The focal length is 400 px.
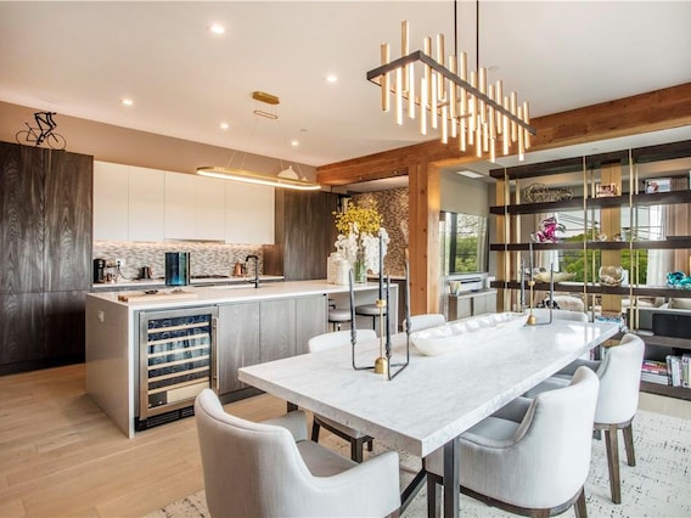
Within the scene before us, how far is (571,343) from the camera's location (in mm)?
2135

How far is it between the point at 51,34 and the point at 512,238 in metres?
4.61

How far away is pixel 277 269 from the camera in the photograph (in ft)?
21.0

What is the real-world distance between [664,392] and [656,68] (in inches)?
110

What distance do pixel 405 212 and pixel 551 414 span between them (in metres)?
6.32

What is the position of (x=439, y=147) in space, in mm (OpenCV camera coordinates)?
(1212, -1425, 5091)

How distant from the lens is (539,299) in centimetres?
515

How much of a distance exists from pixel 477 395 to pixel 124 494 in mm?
1953

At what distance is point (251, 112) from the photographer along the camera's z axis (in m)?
4.40

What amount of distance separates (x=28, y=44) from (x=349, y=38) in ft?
7.77

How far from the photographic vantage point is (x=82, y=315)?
4.54 meters

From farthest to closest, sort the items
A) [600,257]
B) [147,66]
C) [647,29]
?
[600,257], [147,66], [647,29]

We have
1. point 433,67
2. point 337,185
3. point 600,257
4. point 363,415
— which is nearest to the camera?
point 363,415

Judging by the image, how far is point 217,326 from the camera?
10.4ft

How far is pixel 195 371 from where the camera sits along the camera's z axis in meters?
3.14

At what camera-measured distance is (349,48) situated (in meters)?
2.98

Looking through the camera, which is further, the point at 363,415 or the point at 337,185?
the point at 337,185

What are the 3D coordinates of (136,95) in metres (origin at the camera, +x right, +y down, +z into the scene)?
(-2.02, -1.59, 3.98)

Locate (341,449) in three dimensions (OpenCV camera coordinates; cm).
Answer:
(-2, 124, 262)

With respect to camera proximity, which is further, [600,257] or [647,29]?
[600,257]

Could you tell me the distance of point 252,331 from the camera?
134 inches

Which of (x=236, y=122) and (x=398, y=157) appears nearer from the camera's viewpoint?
(x=236, y=122)

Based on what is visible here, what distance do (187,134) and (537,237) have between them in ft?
14.7
